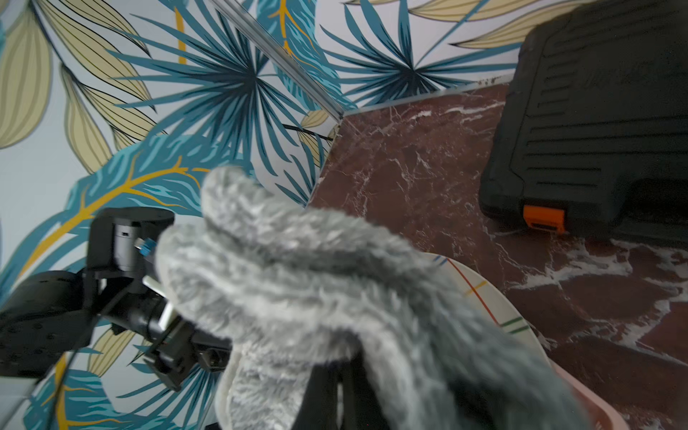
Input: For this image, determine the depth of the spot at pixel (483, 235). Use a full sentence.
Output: In camera coordinates, the spot at pixel (483, 235) has a depth of 14.5 inches.
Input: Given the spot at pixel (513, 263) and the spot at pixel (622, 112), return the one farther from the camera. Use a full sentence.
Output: Comparing the spot at pixel (513, 263) with the spot at pixel (622, 112), the object at greater depth is the spot at pixel (513, 263).
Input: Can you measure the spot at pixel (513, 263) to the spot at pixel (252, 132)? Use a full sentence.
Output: The actual distance between the spot at pixel (513, 263) and the spot at pixel (252, 132) is close to 25.1 inches.
